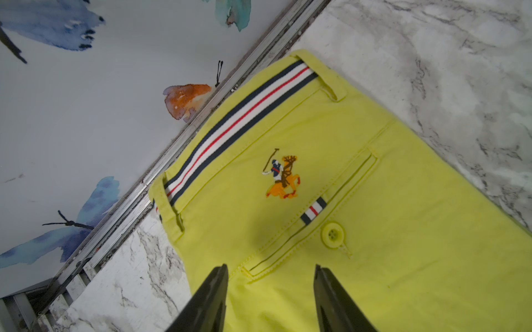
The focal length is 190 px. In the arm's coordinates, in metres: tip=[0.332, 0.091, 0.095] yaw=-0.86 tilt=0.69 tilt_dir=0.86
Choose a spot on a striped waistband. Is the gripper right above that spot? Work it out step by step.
Striped waistband: at (244, 115)
Going straight down, the gripper lands at: (277, 252)
Offset right in the picture ≈ -0.029 m
Offset up in the picture ≈ 0.113 m
Picture right, in the arm's axes = (cos(yaw), sin(yaw)) = (cos(-0.86), sin(-0.86)) = (0.652, -0.758)
Picture up, in the arm's axes = (-sin(yaw), cos(yaw)) = (0.758, 0.652)
Move = offset right × picture right + offset up × picture up = -0.029 × (0.652, -0.758) + 0.113 × (0.758, 0.652) = (0.067, 0.096) m
Goal = tip + move = (0.332, 0.091) + (0.067, 0.096) = (0.399, 0.187) m
Length of the move = √(0.067² + 0.096²) = 0.117 m
Lined up (within 0.02 m)? 0.117 ≥ 0.02, so no
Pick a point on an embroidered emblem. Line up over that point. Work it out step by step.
Embroidered emblem: at (281, 175)
Going straight down, the gripper lands at: (277, 252)
Offset right in the picture ≈ 0.004 m
Offset up in the picture ≈ 0.058 m
Picture right, in the arm's axes = (cos(yaw), sin(yaw)) = (cos(-0.86), sin(-0.86)) = (0.652, -0.758)
Picture up, in the arm's axes = (-sin(yaw), cos(yaw)) = (0.758, 0.652)
Move = offset right × picture right + offset up × picture up = 0.004 × (0.652, -0.758) + 0.058 × (0.758, 0.652) = (0.047, 0.035) m
Goal = tip + move = (0.332, 0.091) + (0.047, 0.035) = (0.379, 0.126) m
Length of the move = √(0.047² + 0.035²) = 0.059 m
Lined up before moving (within 0.02 m)? 0.059 ≥ 0.02, so no
